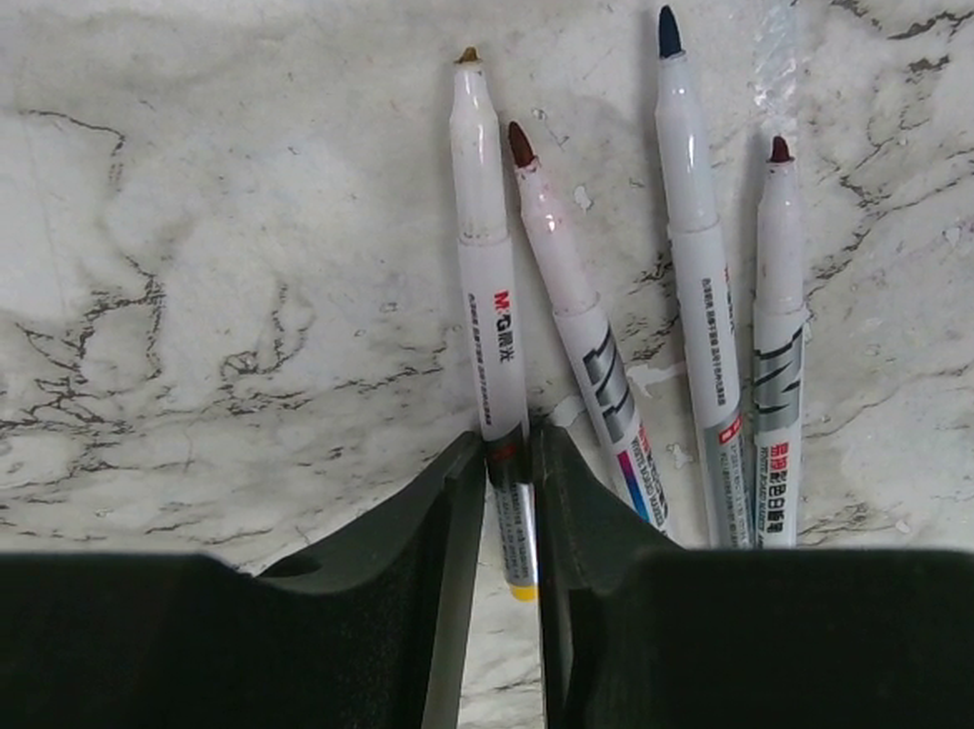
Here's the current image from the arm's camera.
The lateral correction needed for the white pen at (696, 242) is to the right.
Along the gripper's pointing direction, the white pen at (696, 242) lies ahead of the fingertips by 0.4 inches.
